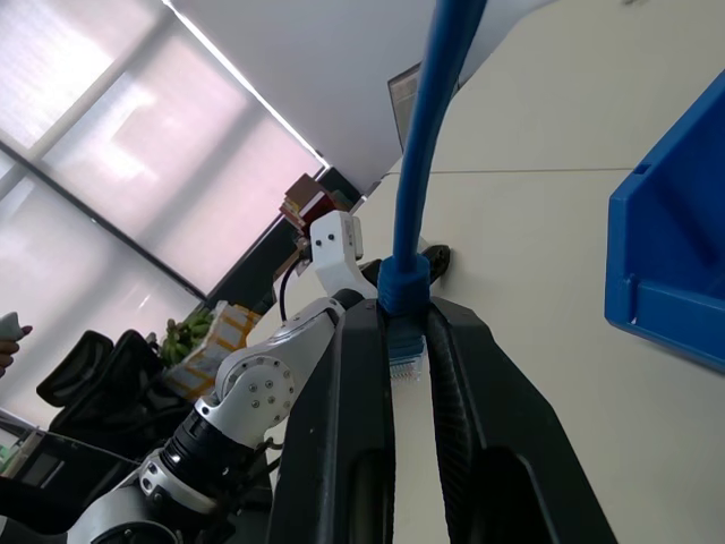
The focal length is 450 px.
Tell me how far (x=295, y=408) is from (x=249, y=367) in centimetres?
24.1

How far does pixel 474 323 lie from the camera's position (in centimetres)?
7.8

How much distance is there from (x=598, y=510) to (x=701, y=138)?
0.683 ft

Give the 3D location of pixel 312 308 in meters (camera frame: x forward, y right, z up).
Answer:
(0.335, -0.034, -0.028)

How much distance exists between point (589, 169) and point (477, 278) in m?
0.13

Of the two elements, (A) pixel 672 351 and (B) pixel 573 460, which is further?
(A) pixel 672 351

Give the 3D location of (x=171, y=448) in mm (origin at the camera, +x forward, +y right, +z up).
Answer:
(300, -125, -120)

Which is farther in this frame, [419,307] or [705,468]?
[705,468]

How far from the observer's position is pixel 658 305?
0.19 m

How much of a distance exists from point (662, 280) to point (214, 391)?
0.892 feet

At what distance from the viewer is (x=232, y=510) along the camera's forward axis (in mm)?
310

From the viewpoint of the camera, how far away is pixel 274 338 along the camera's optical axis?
1.046 ft

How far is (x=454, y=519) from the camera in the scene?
2.58 inches

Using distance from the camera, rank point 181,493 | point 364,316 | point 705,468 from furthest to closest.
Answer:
1. point 181,493
2. point 705,468
3. point 364,316

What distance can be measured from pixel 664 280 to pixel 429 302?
0.17m

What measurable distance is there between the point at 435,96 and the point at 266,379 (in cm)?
26.0

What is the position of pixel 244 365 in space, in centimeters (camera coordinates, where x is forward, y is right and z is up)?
(29.6, -7.5, -6.2)

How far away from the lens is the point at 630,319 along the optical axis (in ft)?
0.66

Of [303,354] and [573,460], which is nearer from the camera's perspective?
[573,460]

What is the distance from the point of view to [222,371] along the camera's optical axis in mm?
304

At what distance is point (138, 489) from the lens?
0.971 feet

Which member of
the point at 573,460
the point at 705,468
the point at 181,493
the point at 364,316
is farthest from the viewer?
the point at 181,493

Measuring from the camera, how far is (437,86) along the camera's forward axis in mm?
63
